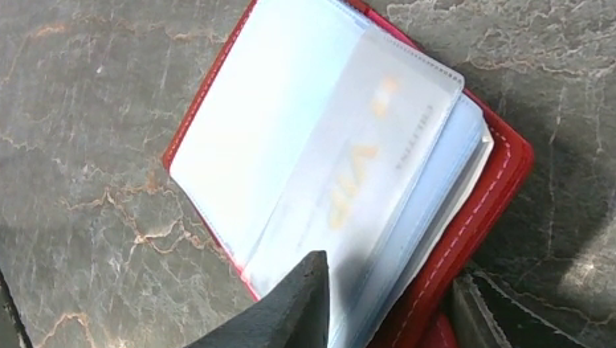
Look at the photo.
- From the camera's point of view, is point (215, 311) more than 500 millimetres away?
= no
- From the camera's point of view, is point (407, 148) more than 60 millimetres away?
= yes
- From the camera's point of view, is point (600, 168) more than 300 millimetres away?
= no
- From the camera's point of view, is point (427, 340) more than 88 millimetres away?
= yes
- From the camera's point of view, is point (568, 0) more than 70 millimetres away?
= yes
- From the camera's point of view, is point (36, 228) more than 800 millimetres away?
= no
